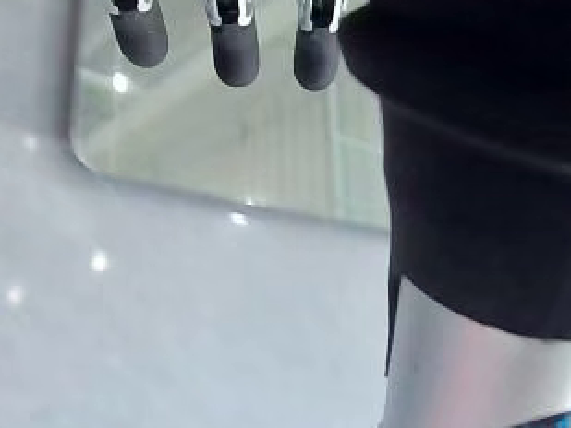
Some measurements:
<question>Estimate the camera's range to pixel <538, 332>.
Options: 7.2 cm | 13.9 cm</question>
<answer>7.2 cm</answer>
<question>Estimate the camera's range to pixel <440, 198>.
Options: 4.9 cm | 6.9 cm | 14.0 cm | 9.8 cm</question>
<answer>6.9 cm</answer>
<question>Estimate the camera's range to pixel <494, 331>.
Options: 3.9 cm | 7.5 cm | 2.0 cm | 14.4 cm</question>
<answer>7.5 cm</answer>
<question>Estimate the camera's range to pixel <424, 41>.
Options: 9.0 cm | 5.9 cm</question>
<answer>5.9 cm</answer>
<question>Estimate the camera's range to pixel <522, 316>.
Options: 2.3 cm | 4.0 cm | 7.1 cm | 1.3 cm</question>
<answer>7.1 cm</answer>
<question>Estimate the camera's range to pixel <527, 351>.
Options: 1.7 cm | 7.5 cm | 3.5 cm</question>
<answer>7.5 cm</answer>
